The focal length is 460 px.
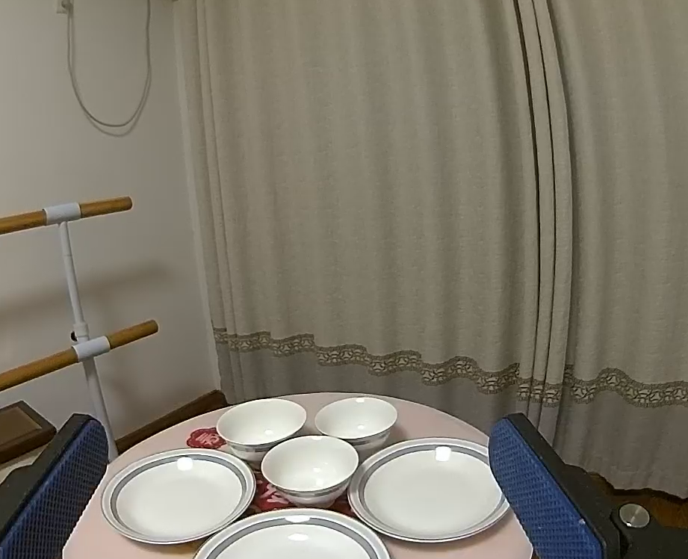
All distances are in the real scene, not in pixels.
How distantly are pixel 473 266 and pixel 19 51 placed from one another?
169.4 centimetres

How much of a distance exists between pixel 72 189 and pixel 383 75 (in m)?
1.183

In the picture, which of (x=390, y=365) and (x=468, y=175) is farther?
(x=390, y=365)

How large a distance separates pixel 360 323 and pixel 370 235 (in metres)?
0.312

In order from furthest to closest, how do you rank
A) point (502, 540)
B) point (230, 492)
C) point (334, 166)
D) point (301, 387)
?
1. point (301, 387)
2. point (334, 166)
3. point (230, 492)
4. point (502, 540)

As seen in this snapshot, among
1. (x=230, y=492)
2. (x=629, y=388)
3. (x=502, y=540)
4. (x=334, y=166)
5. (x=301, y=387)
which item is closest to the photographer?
(x=502, y=540)

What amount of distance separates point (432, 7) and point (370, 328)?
3.515 ft

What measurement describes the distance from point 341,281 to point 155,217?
2.826ft

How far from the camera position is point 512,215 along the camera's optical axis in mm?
1249

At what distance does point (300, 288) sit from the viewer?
5.566ft

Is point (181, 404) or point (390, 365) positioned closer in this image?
point (390, 365)

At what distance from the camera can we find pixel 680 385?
42.28 inches

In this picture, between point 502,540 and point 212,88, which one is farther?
point 212,88

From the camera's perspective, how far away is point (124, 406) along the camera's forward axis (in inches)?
69.43

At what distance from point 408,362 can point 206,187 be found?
108.5cm

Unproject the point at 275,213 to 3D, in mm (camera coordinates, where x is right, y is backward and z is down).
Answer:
(-252, -1673, -245)

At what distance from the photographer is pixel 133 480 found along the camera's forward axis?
21.70 inches

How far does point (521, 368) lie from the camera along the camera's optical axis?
131.1cm

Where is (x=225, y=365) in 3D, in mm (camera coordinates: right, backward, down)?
(-545, -2045, 397)

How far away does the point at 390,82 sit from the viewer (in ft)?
4.355

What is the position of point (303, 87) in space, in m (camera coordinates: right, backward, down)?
(-0.127, -1.466, -0.653)

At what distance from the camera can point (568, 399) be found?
126.7cm

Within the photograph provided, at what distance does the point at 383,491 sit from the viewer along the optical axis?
1.680 feet
